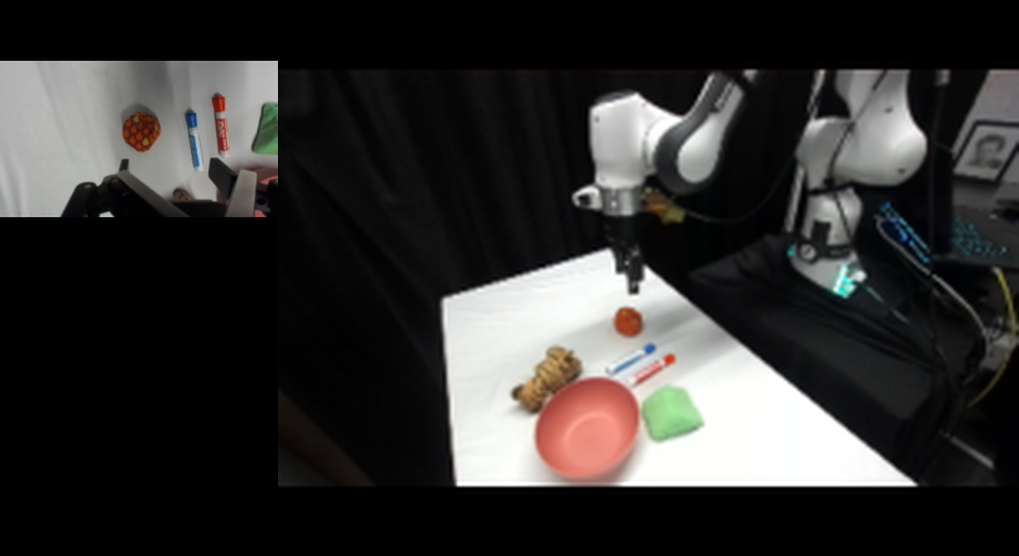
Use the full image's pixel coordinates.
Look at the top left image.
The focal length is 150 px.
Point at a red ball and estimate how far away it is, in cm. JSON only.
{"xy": [142, 131], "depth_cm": 24.6}
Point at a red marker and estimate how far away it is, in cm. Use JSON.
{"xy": [220, 123], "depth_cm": 27.8}
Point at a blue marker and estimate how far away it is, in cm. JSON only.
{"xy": [194, 139], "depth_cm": 28.8}
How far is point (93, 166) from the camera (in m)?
0.32
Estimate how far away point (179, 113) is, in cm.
28.6
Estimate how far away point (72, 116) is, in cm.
29.1
